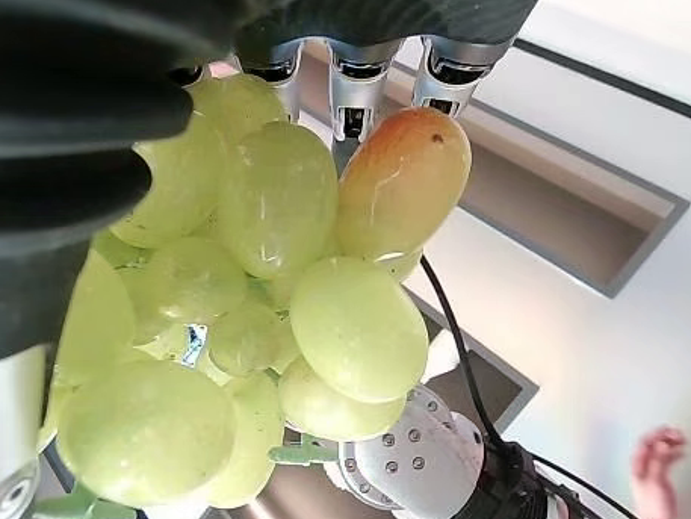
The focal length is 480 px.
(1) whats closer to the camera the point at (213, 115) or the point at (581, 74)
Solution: The point at (213, 115).
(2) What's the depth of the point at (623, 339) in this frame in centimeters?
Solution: 104.0 centimeters.
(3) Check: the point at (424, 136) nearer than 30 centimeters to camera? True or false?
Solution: True.
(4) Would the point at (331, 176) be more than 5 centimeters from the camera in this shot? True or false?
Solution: True.
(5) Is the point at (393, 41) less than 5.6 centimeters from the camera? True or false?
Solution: False.
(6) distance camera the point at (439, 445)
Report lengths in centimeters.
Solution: 26.3 centimeters.
